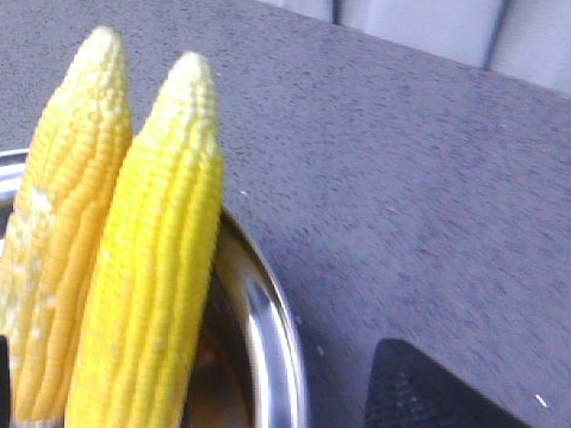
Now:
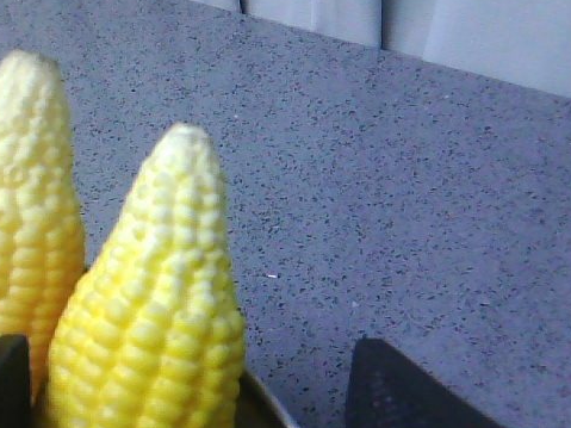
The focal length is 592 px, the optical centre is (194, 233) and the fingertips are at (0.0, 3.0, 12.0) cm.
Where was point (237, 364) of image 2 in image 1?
[219, 181]
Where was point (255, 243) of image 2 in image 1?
[231, 169]
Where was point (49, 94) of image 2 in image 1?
[118, 50]
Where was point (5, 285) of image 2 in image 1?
[94, 152]
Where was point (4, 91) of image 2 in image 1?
[95, 47]
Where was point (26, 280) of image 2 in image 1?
[104, 151]
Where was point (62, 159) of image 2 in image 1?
[123, 86]
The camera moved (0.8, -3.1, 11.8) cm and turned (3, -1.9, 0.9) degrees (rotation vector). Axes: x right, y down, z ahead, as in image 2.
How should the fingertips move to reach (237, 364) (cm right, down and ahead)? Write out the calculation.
Same point in image 1: (219, 181)
Lens distortion: small
Without the rotation = (219, 181) rotated by (-3, 1.9, -0.9) degrees = (238, 212)
Shift in y = 212 − 364 = -152 px
Pixels from centre = 212 − 233 = -21 px
Depth = (focal length × move down − pixels from centre × move ahead) ÷ shift = (592 × (-3.1) − (-21) × 11.8) ÷ (-152) = (-1835.2 − (-247.8)) ÷ (-152) = -1587.4 ÷ (-152) = 10.4 cm
Right of the camera = (x − centre x) × depth ÷ focal length = (237 − 194) × 10.4 ÷ 592 = 0.8 cm
Down from the camera = (y − centre y) × depth ÷ focal length = (364 − 233) × 10.4 ÷ 592 = 2.3 cm
Offset = (right, down, depth) − fingertips = (0.8, 2.3, 10.4) − (0.0, 3.0, 12.0) = (0.8, -0.7, -1.6) cm
Between the fingers? maybe
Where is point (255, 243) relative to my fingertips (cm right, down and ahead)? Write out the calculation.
Same point in image 1: (231, 169)
Lens distortion: small
Without the rotation = (231, 169) rotated by (-3, 1.9, -0.9) degrees = (250, 199)
Shift in y = 199 − 243 = -44 px
Pixels from centre = 199 − 233 = -34 px
Depth = (focal length × move down − pixels from centre × move ahead) ÷ shift = (592 × (-3.1) − (-34) × 11.8) ÷ (-44) = (-1835.2 − (-401.2)) ÷ (-44) = -1434 ÷ (-44) = 32.6 cm
Right of the camera = (x − centre x) × depth ÷ focal length = (255 − 194) × 32.6 ÷ 592 = 3.4 cm
Down from the camera = (y − centre y) × depth ÷ focal length = (243 − 233) × 32.6 ÷ 592 = 0.6 cm
Offset = (right, down, depth) − fingertips = (3.4, 0.6, 32.6) − (0.0, 3.0, 12.0) = (3.4, -2.4, 20.6) cm
Between the fingers? no
